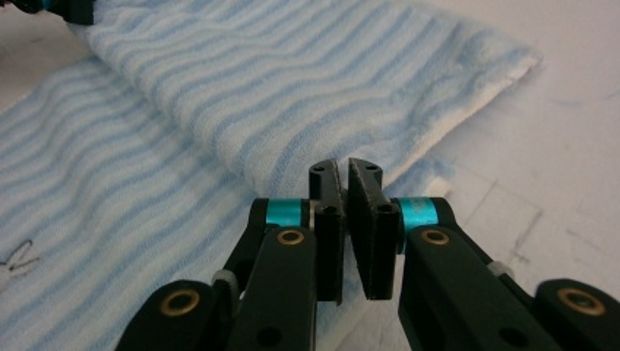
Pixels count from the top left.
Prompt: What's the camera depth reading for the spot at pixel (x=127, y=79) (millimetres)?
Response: 204 mm

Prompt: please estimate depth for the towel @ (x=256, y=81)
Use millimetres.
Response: 176 mm

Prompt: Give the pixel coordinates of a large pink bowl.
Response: No large pink bowl in view, so I can't say.

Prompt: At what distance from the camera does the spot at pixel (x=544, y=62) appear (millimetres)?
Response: 173 mm

